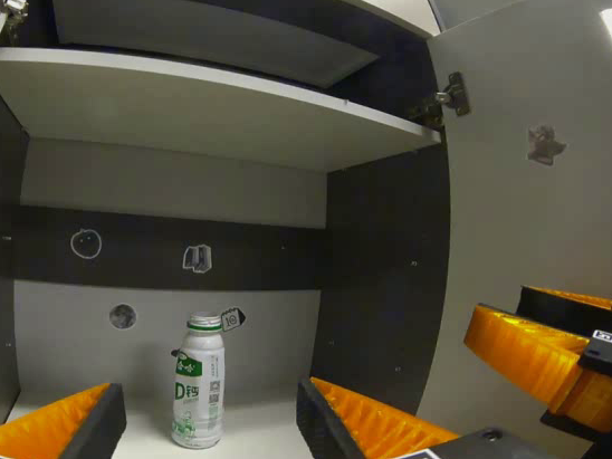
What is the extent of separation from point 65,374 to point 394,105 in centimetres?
66.1

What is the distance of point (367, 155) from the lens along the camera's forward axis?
509mm

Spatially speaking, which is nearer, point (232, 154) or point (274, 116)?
point (274, 116)

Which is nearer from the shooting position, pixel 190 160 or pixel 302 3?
pixel 302 3

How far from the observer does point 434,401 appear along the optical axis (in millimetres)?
370

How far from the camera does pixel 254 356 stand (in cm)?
56.1

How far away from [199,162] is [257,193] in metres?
0.11

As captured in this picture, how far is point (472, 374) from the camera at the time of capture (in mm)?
336

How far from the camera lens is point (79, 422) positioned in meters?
0.09

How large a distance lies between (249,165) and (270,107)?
0.742 ft

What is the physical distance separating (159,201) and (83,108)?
0.20 meters

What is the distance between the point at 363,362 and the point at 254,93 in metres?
0.44

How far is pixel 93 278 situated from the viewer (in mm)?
426

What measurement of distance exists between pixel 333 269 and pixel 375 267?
0.10 meters

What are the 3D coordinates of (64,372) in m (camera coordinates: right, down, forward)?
(-0.337, 0.251, 0.398)

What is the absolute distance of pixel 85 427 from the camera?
0.09 metres

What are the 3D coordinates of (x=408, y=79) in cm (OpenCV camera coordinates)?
(15.7, -23.1, 45.2)

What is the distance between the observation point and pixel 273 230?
57.0 centimetres

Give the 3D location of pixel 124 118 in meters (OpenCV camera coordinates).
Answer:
(-0.201, -0.146, 0.351)

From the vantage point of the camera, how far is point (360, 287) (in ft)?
1.77

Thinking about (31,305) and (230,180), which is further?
(230,180)
